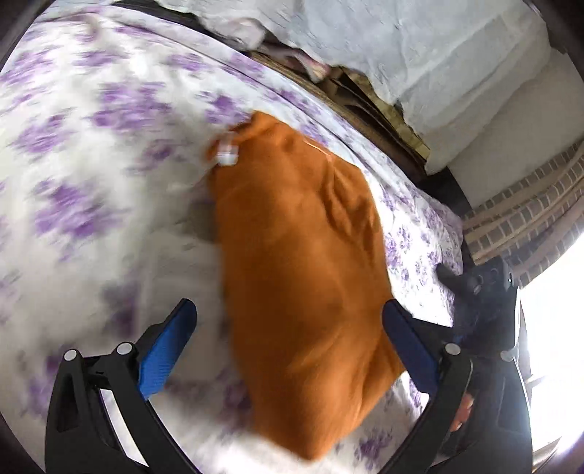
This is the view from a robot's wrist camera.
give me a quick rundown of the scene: A rust-orange piece of fabric is bunched up between the gripper fingers, above a patterned sheet. There's pale rumpled fabric along the top and a brownish patterned textile off to the right.
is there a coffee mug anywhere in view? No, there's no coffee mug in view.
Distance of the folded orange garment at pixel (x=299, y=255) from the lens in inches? 4.2 inches.
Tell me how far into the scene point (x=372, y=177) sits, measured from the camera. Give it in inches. 11.5 inches.
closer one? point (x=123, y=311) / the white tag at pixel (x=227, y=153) Point (x=123, y=311).
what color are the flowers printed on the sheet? The flowers are purple.
